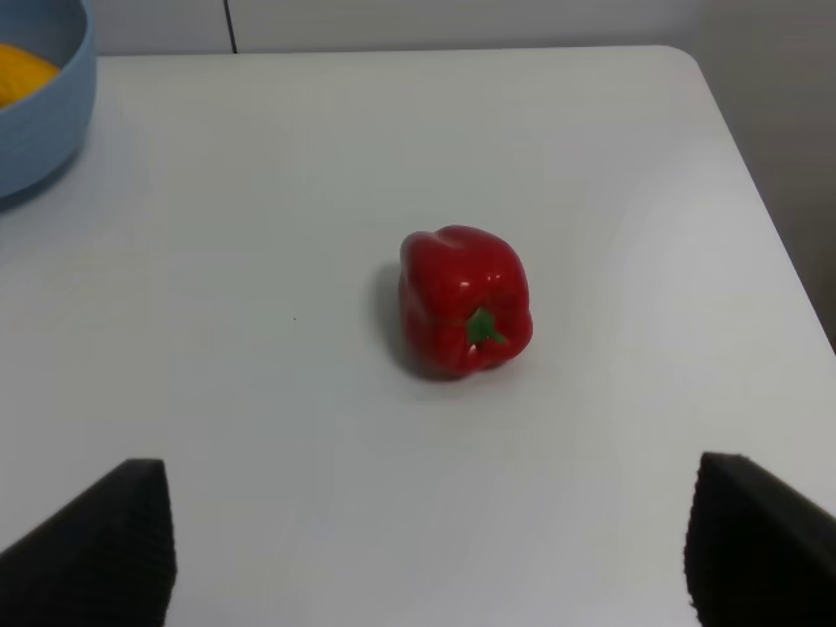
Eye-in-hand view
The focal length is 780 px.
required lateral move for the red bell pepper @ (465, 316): right
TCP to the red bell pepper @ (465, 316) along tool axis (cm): 30.4
